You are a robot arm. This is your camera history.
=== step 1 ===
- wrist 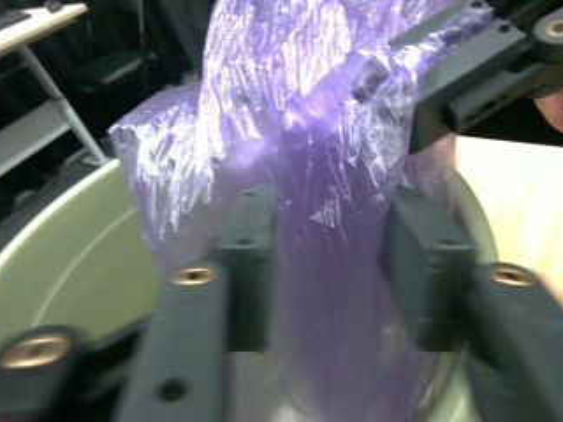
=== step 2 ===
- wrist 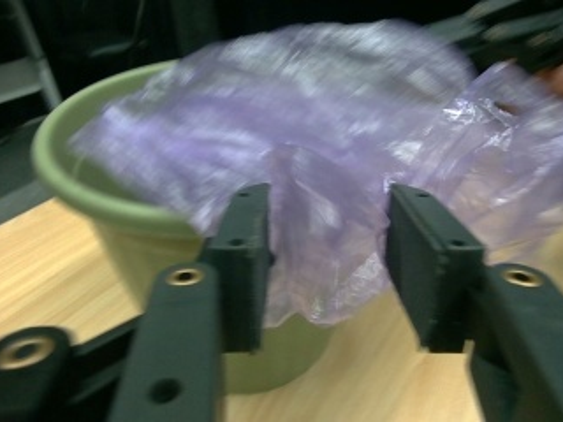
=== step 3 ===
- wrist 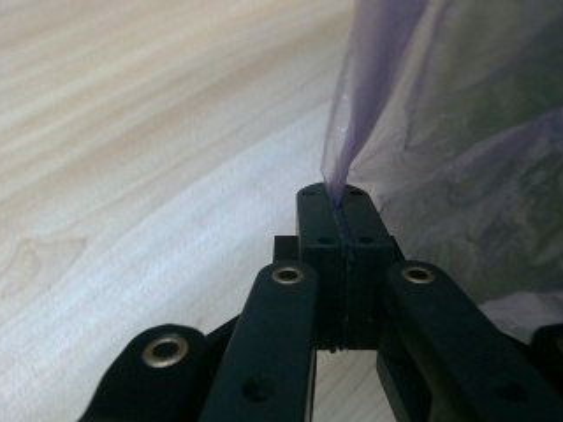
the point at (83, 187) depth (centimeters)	18.5
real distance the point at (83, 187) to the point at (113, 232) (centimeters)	3.0
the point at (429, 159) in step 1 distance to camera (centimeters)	10.2
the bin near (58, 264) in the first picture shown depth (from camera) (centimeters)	20.6
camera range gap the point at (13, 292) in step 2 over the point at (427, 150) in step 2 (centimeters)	23.5
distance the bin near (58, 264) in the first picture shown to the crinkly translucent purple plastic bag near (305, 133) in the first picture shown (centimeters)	17.3
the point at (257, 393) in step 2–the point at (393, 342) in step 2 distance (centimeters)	12.4
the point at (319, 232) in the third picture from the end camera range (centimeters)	9.9
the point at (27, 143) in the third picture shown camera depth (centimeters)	19.5
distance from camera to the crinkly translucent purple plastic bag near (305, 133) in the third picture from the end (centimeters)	9.4
